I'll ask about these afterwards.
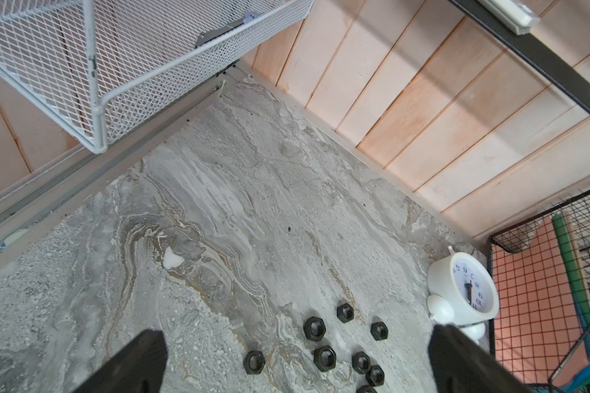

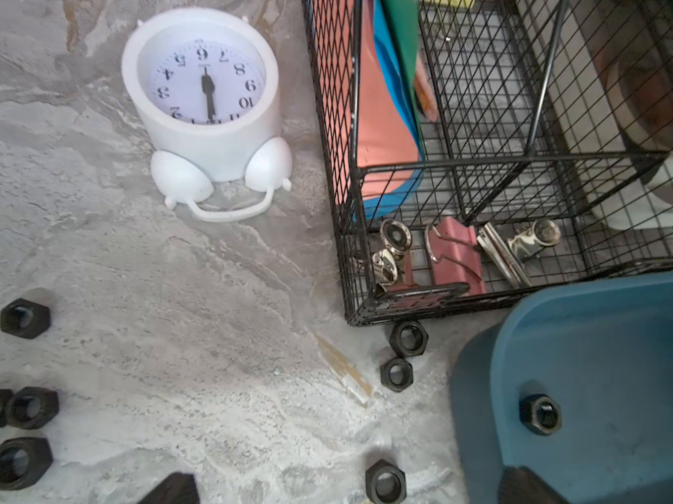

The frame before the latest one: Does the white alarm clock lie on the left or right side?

Right.

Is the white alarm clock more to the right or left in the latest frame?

Left.

